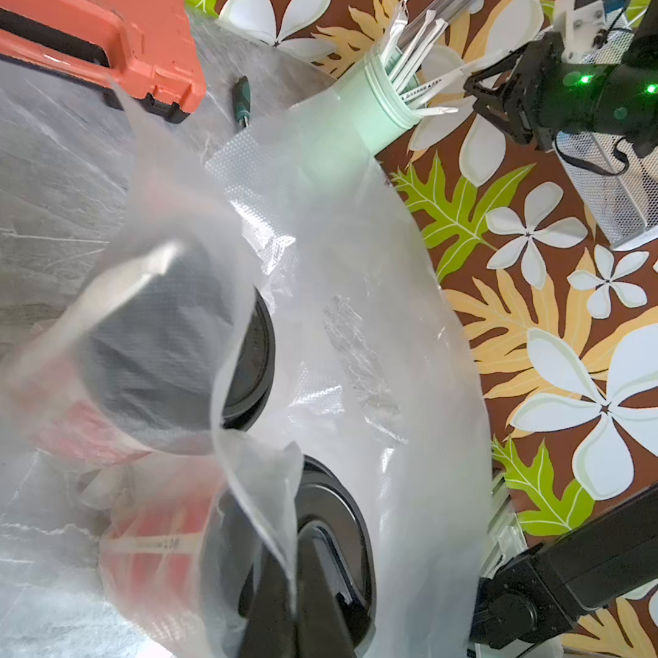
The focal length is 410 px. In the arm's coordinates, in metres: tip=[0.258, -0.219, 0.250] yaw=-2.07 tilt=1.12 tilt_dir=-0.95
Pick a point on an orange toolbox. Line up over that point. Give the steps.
Orange toolbox: at (99, 28)
Where the gripper would land: (29, 559)
Error right in the picture ~ -0.059 m, ignoring height (the point only appears right of the landing spot because of the viewpoint)
Error up in the picture ~ 0.377 m
Picture right, in the arm's axes = (cos(yaw), sin(yaw)) = (cos(-2.07), sin(-2.07)) = (-0.479, -0.878)
Picture up, in the arm's axes = (-sin(yaw), cos(yaw)) = (0.878, -0.479)
Move = error right * picture right + error up * picture up = -0.059 * (-0.479, -0.878) + 0.377 * (0.878, -0.479) = (0.359, -0.129) m
Target = tip + move = (0.258, -0.219) + (0.359, -0.129) = (0.617, -0.348) m
Length of the move = sqrt(0.359**2 + (-0.129)**2) = 0.381 m
Lined up to begin with (within 0.02 m)? 0.381 >= 0.02, so no
